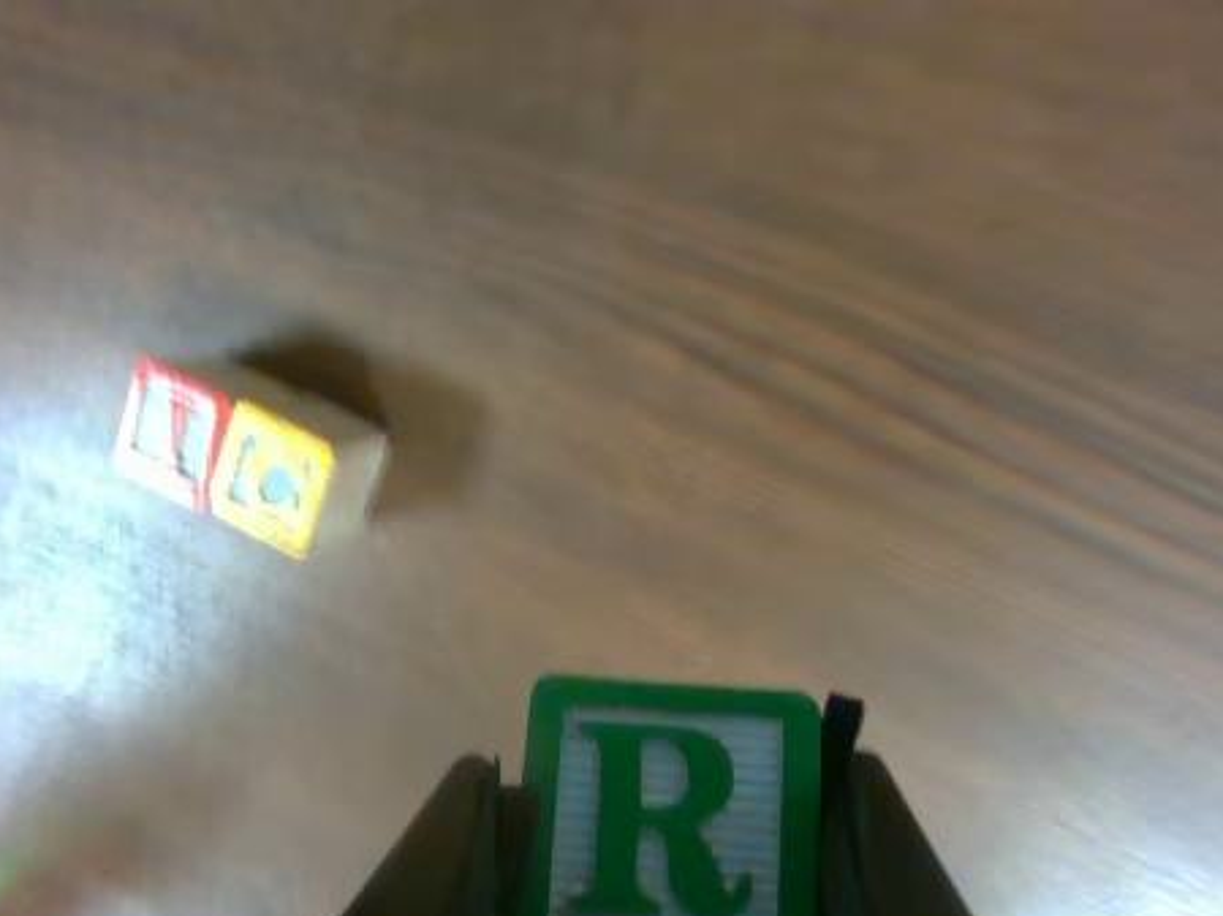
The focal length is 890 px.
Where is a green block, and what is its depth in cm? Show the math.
Position in the image: (669, 770)
Endpoints: (537, 826), (817, 836)
Apparent size = √((817 - 537)² + (836 - 826)²) = 280 px
True size ≈ 2.5 cm
Distance = focal length · true size / apparent size = 890 · 2.5 / 280 = 7.9 cm
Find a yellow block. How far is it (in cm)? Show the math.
Position in the image: (278, 460)
Endpoints: (252, 534), (289, 423)
Apparent size = √((289 - 252)² + (534 - 423)²) = 117 px
True size ≈ 3.2 cm
Distance = focal length · true size / apparent size = 890 · 3.2 / 117 = 24.3 cm
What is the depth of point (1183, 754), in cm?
21.4
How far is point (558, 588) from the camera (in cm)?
24.6
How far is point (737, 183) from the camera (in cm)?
21.5
